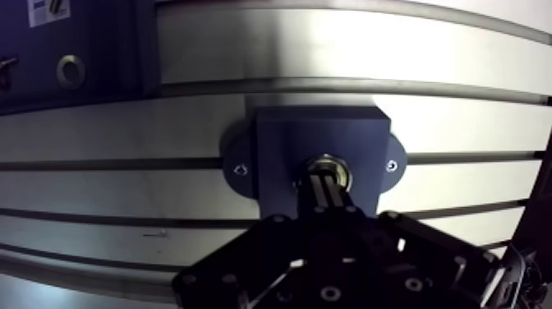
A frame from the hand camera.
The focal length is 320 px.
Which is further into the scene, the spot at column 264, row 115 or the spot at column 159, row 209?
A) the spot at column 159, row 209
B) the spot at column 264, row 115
A) the spot at column 159, row 209
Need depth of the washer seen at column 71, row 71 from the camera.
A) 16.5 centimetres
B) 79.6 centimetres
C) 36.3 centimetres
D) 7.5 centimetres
A) 16.5 centimetres
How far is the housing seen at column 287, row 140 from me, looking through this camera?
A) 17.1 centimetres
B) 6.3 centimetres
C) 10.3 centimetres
A) 17.1 centimetres
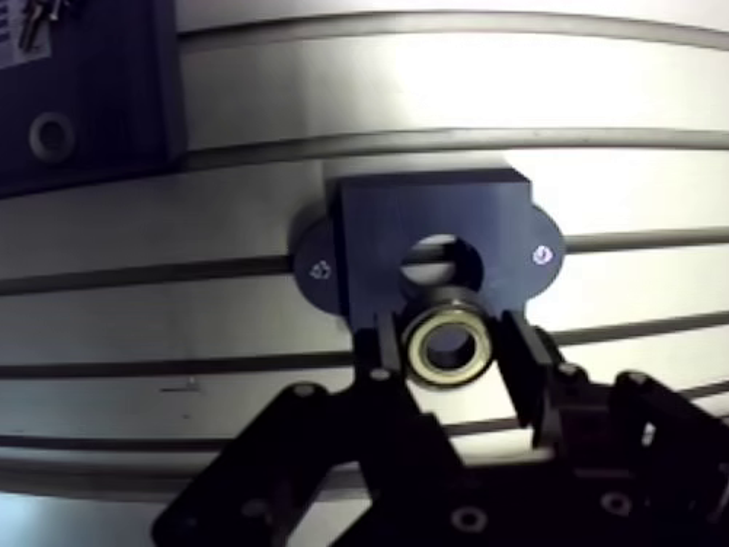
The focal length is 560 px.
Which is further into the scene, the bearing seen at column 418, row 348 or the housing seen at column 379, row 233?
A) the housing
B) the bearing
A) the housing
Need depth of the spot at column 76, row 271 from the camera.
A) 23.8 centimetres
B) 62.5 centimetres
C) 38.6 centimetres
A) 23.8 centimetres
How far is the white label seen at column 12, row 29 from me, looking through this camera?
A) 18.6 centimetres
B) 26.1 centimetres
A) 18.6 centimetres
